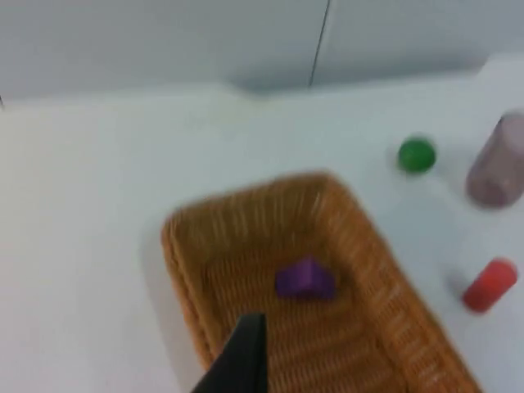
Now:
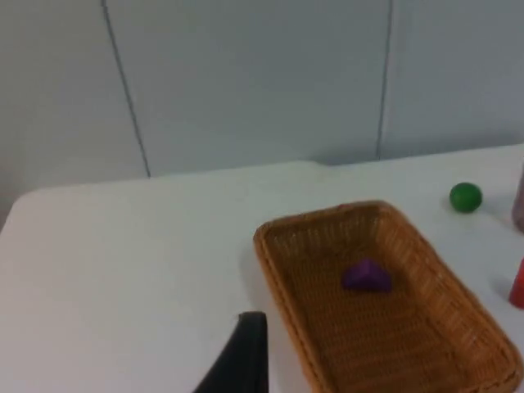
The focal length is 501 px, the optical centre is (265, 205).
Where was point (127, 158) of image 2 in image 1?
out of view
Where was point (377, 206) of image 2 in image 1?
[322, 182]
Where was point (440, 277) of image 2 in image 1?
[398, 290]
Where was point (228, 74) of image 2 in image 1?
out of view
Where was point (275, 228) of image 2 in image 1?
[190, 218]
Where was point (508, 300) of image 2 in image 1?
[461, 299]
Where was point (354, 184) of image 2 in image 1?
[283, 129]
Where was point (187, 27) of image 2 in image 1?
out of view
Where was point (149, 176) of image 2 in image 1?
[2, 107]
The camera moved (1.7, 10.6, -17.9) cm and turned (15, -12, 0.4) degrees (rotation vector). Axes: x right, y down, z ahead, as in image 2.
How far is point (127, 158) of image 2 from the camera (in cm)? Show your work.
Match in image 1: out of view, so can't triangulate
Estimated depth ≈ 85.2 cm
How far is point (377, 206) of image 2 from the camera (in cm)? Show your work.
Match in image 1: (322, 182)
Lens distortion: small
Corrected for the turn = (322, 182) rotated by (-15, 12, -0.4) degrees = (436, 317)
Shift in y = 317 − 206 = 111 px
Pixels from centre = 317 − 205 = 112 px
Depth = (focal length × move down − pixels from centre × move ahead) / shift = (501 × 10.6 − 112 × (-17.9)) / 111 = (5310.6 − (-2004.8)) / 111 = 7315.4 / 111 = 65.9 cm
